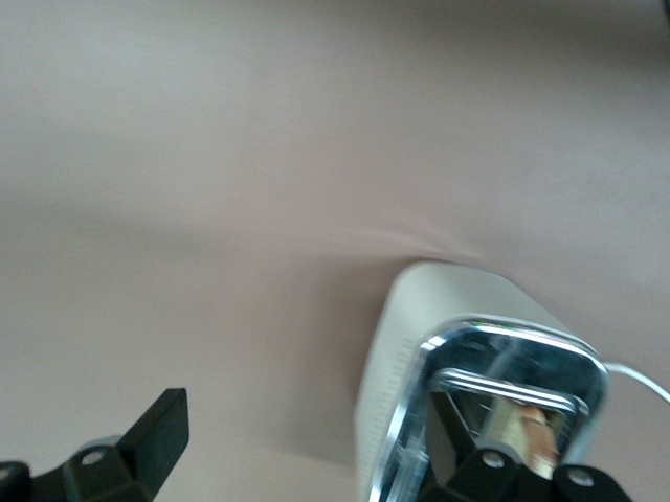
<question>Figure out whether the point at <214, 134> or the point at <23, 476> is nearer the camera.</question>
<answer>The point at <23, 476>.</answer>
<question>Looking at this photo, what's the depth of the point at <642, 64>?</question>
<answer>16.2 in.</answer>
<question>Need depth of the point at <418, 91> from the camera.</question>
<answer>16.5 in.</answer>
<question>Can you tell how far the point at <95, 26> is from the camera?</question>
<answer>16.0 in.</answer>
